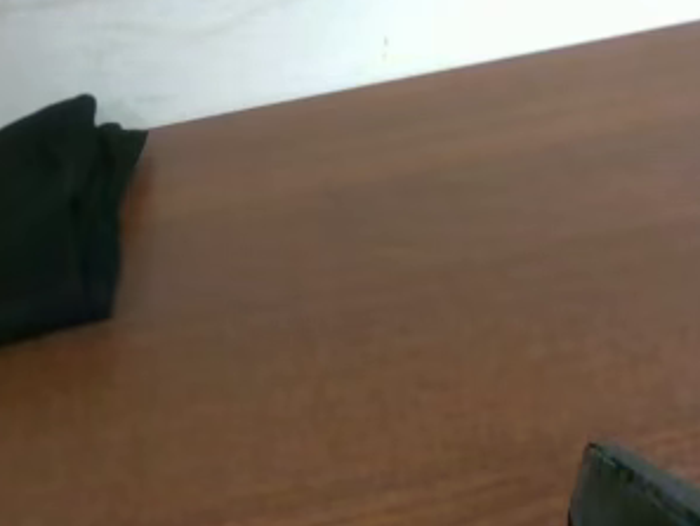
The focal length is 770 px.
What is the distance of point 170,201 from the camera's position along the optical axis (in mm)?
514

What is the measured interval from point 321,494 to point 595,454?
0.22 meters

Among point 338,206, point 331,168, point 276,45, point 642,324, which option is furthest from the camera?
point 276,45

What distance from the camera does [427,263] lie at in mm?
428

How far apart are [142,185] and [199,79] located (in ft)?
0.38

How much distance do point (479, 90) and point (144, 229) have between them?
0.918 ft

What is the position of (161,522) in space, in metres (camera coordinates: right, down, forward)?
(-0.075, 0.103, 0.300)

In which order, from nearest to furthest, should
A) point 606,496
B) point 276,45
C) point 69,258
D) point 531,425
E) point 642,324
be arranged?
point 606,496 < point 531,425 < point 642,324 < point 69,258 < point 276,45

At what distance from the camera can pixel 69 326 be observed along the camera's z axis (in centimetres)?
40.8

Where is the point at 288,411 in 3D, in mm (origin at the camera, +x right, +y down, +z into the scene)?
(-28, 66, 346)

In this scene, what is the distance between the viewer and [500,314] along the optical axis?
15.26 inches

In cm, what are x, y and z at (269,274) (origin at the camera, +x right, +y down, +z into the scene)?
(-4.6, 0.6, 43.2)

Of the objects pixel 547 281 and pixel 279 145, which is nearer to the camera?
pixel 547 281

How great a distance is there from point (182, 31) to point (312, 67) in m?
0.11

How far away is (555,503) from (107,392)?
20.2 centimetres

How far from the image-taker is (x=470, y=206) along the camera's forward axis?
470 millimetres

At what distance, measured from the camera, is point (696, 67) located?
23.43 inches

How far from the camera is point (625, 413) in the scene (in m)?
0.33

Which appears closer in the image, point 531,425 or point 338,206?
point 531,425

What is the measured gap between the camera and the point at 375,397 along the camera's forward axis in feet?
1.15

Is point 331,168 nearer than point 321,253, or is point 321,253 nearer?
point 321,253

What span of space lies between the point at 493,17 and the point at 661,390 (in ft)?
1.23

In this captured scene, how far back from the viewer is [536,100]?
579mm
